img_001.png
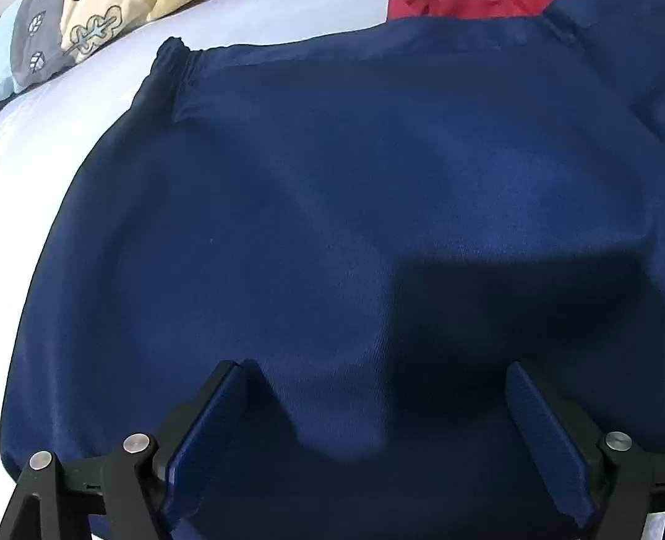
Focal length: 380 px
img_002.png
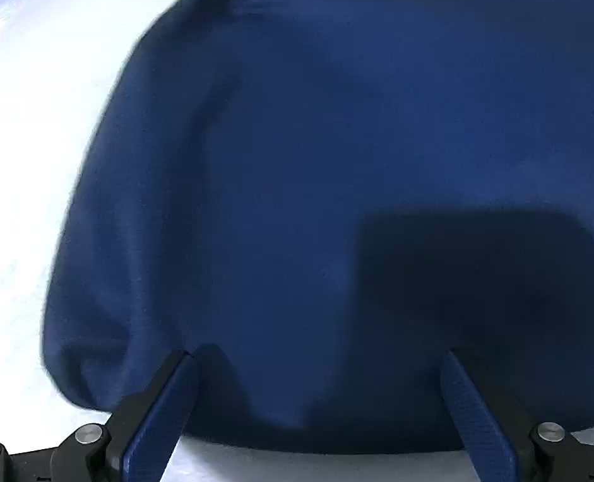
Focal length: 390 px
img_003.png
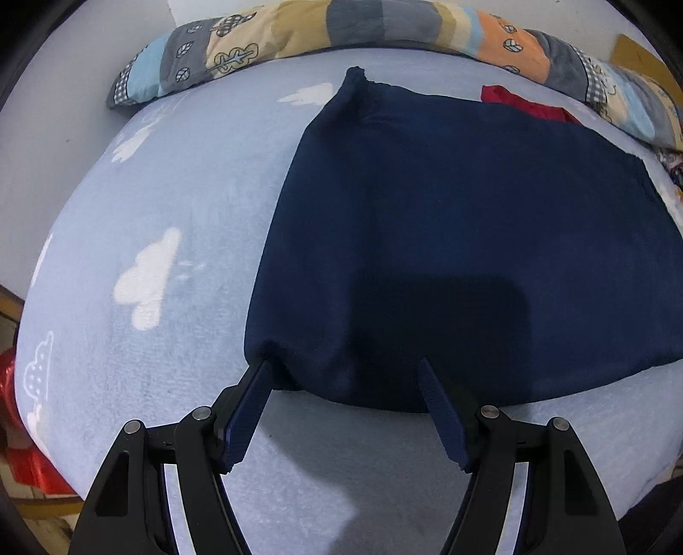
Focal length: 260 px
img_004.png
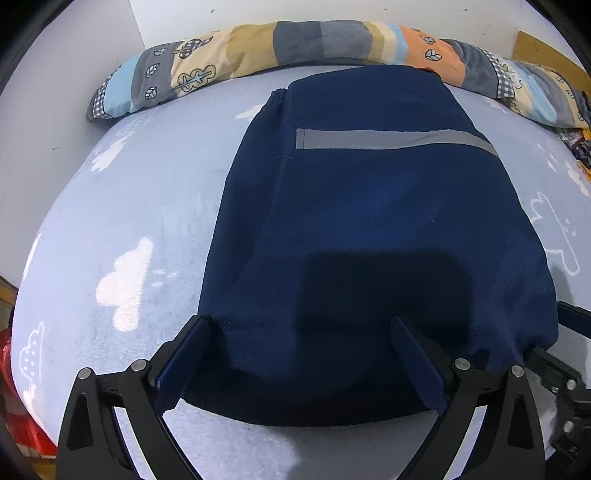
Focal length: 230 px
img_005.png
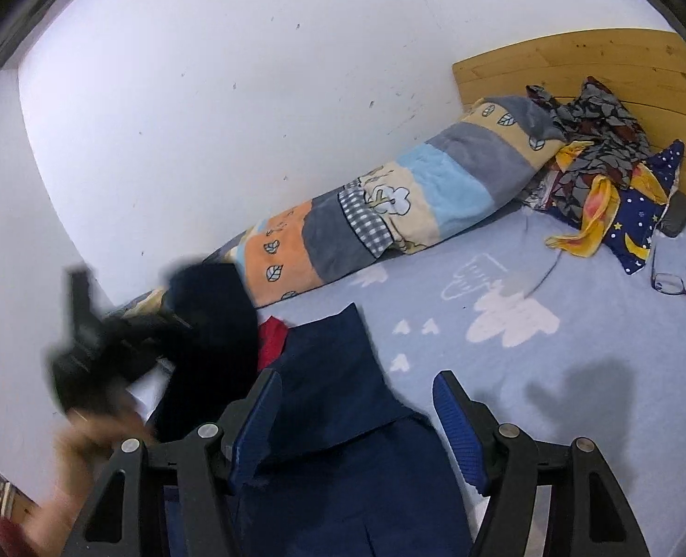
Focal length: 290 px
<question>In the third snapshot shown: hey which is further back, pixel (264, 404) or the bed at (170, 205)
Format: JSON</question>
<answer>{"value": "bed at (170, 205)"}</answer>
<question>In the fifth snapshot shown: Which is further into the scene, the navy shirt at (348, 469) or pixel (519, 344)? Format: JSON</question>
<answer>{"value": "pixel (519, 344)"}</answer>
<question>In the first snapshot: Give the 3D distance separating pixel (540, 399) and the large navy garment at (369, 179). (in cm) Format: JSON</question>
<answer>{"value_cm": 9.6}</answer>
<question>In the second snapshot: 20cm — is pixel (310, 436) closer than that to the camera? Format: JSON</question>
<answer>{"value": true}</answer>
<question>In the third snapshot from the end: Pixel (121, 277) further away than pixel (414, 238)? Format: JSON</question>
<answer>{"value": true}</answer>
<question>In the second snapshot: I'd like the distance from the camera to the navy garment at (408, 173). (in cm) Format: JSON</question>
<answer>{"value_cm": 13.3}</answer>
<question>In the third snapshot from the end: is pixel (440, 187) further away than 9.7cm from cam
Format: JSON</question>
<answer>{"value": true}</answer>
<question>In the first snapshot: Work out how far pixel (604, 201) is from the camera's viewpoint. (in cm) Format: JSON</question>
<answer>{"value_cm": 11.2}</answer>
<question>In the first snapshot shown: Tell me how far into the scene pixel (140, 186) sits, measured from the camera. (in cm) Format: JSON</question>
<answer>{"value_cm": 16.5}</answer>
